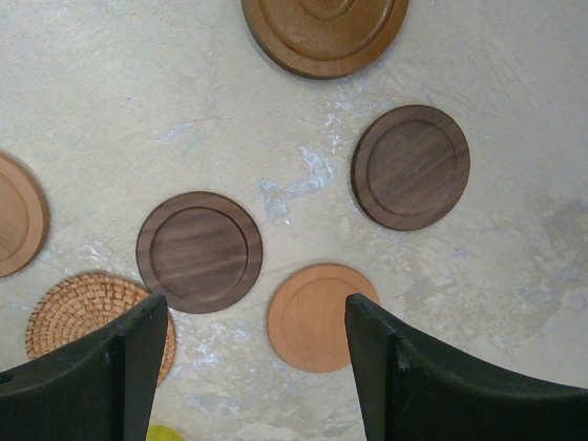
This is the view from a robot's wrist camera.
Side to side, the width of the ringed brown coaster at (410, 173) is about 8.9 cm.
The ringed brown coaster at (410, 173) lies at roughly 29.9 cm from the camera.
